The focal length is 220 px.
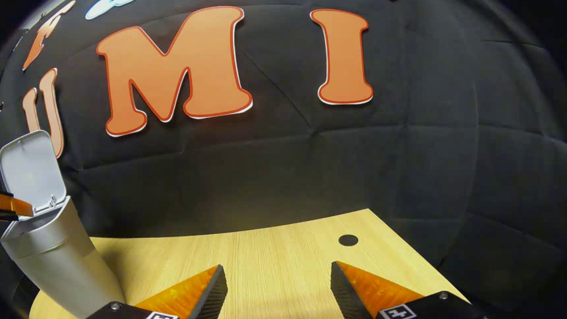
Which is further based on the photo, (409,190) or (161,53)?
(409,190)

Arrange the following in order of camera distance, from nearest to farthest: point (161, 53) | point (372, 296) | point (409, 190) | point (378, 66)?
point (372, 296)
point (161, 53)
point (378, 66)
point (409, 190)

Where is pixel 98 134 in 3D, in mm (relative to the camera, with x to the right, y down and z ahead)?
(-535, -98, 439)

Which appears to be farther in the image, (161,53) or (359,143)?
(359,143)

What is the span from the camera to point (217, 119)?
516 millimetres

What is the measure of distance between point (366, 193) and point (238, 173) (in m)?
0.453

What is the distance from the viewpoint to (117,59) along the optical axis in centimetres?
37.6

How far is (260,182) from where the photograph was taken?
606 mm

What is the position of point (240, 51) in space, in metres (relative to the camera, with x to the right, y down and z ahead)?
(-0.102, -0.314, 0.468)

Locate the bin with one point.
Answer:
(59, 256)

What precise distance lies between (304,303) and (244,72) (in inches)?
24.61

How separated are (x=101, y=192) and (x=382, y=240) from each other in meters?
0.904

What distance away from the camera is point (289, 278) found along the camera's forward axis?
43.2 centimetres

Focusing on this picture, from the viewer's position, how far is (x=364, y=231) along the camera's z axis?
0.609m

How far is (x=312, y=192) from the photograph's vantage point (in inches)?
25.89

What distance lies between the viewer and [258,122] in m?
0.544

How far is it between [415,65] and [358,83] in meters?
0.272

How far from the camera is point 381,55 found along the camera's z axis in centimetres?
54.4
